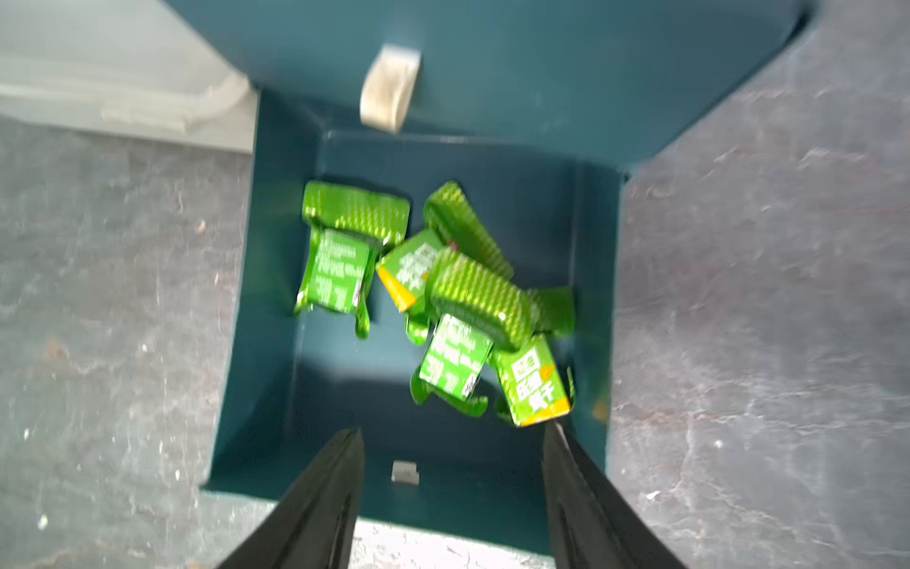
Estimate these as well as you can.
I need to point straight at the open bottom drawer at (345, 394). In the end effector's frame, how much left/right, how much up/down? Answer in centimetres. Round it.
You'd move 7 cm to the left and 7 cm down.
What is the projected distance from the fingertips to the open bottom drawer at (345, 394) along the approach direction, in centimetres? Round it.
Looks like 9 cm.
